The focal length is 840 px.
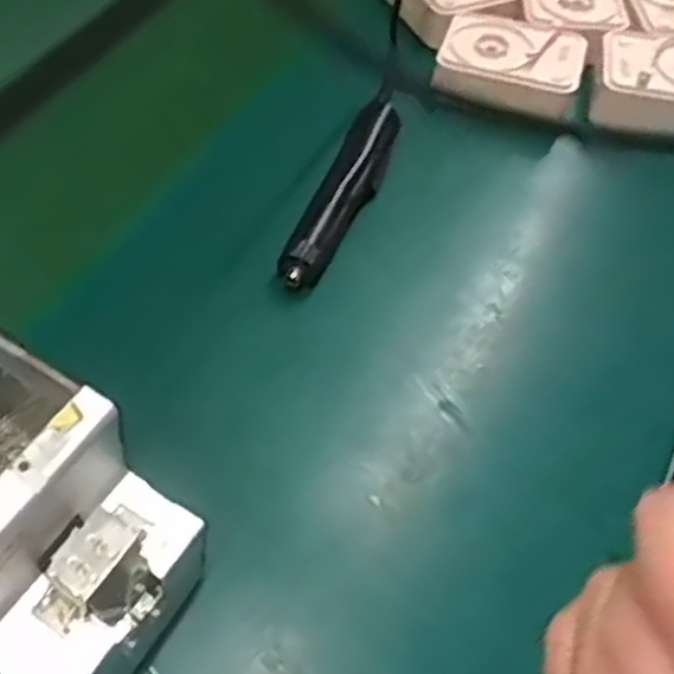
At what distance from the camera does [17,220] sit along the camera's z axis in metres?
0.793

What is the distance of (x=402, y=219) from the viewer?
0.738 meters

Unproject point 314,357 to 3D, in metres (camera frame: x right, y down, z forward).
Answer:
(-0.024, 0.018, 0.783)

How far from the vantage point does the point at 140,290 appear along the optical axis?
811mm

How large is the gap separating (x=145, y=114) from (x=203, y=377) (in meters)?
0.260

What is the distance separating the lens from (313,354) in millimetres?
784

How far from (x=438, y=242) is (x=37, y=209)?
0.384 meters

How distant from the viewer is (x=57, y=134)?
2.491 ft

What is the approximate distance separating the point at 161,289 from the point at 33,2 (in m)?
0.653

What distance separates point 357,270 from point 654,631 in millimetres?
531

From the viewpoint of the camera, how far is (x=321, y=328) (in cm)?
77.0

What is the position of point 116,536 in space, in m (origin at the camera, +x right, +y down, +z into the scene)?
(-0.112, 0.100, 0.413)

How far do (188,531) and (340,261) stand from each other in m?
0.345

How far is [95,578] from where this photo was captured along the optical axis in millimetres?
400

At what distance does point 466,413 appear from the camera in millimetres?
616

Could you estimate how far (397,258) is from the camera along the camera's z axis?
728mm

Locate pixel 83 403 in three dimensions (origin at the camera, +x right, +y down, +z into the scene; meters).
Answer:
(-0.127, 0.033, 0.405)
